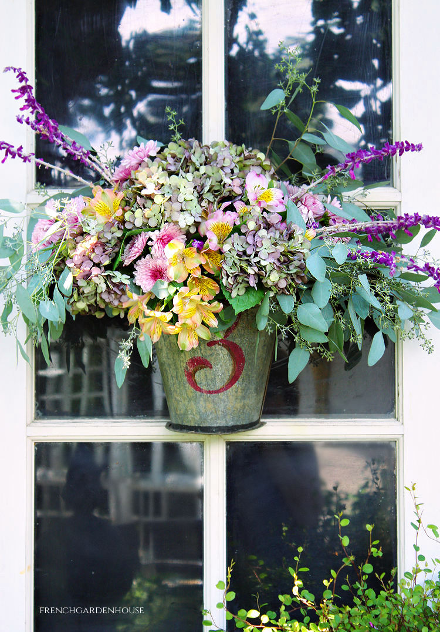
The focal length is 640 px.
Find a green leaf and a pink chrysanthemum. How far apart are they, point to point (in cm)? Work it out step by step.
Green leaf: pixel (245, 299), depth ≈ 92.4 cm
Pink chrysanthemum: pixel (134, 160), depth ≈ 98.8 cm
Offset in the image plane ≈ 27.5 cm
Depth offset = 98.8 - 92.4 = 6.4 cm
Straight-line distance = √(offset in the image plane² + depth offset²) = √(27.5² + 6.4²) = 28.2 cm
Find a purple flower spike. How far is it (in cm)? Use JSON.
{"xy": [371, 155], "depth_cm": 101.6}
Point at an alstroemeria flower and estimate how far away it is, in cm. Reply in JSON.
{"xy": [182, 261], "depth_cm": 91.4}
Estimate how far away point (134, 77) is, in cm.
120.7
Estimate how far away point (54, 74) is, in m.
1.208
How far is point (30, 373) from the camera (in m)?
1.198
